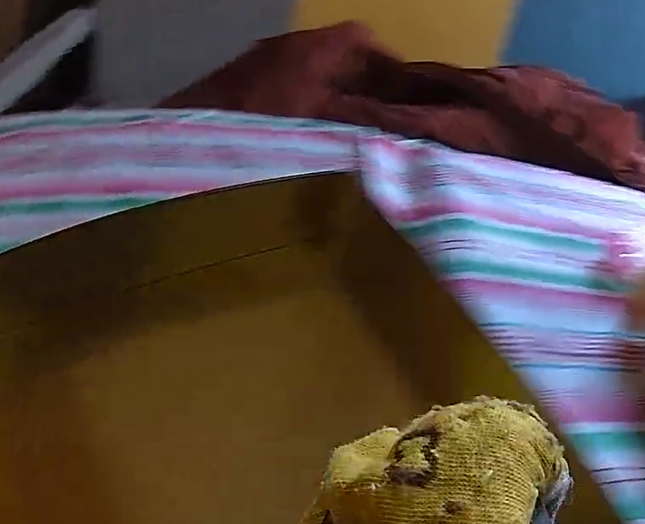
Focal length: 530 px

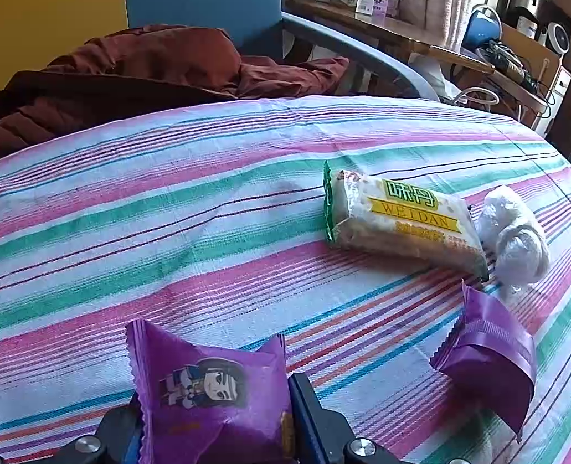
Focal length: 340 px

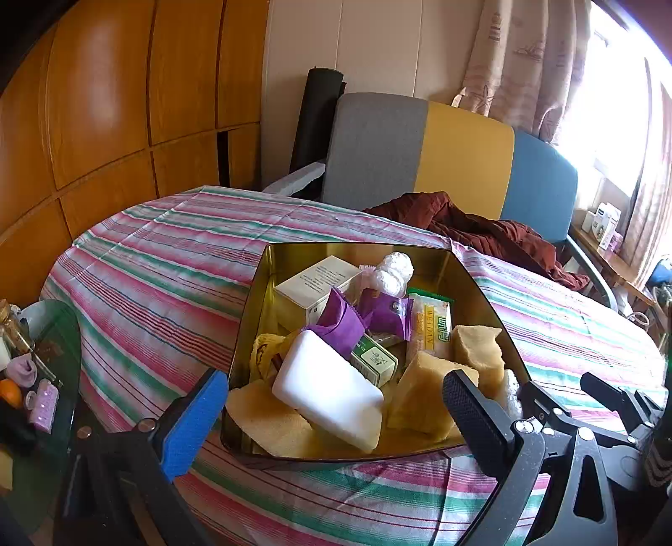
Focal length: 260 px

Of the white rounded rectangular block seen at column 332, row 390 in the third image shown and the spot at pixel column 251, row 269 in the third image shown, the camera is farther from the spot at pixel column 251, row 269 in the third image shown.
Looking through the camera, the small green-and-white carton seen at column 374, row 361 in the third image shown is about 0.224 meters away.
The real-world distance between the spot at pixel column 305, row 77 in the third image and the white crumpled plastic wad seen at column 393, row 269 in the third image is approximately 1.311 meters.
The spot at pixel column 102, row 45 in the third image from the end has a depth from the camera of 0.876 meters.
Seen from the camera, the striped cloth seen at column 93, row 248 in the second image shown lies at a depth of 0.148 meters.
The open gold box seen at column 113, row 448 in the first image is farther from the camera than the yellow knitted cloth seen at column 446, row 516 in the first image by 0.137 meters.
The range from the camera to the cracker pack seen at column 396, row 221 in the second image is 0.176 meters.
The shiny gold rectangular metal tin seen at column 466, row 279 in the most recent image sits 0.320 meters from the camera.
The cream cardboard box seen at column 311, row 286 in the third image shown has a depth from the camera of 0.275 meters.
